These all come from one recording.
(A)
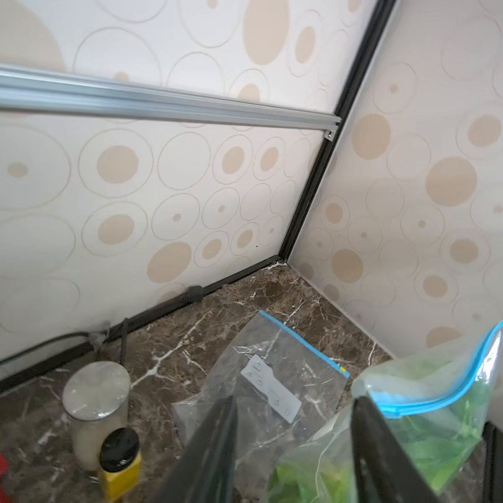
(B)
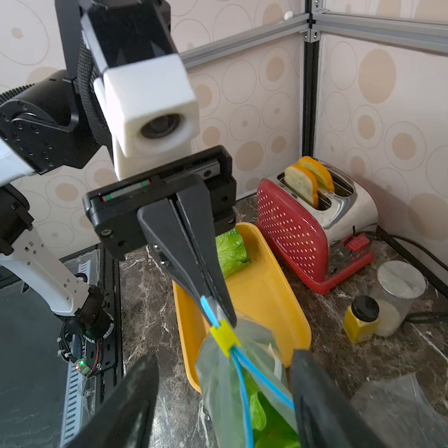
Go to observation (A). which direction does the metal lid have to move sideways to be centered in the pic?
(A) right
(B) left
A
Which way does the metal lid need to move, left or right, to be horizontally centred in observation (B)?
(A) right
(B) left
B
